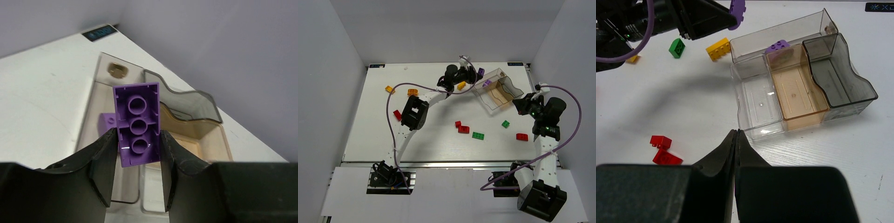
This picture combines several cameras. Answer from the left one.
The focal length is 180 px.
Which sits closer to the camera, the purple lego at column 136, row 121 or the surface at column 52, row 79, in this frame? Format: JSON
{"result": "purple lego at column 136, row 121"}

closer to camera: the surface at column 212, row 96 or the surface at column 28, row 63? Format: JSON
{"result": "surface at column 28, row 63"}

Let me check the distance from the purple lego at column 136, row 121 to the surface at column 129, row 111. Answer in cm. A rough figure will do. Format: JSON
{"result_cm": 1}

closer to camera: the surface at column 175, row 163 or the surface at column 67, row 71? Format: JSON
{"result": "surface at column 175, row 163"}

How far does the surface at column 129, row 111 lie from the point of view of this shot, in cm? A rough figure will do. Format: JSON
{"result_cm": 14}

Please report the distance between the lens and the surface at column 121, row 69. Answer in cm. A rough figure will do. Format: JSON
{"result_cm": 33}

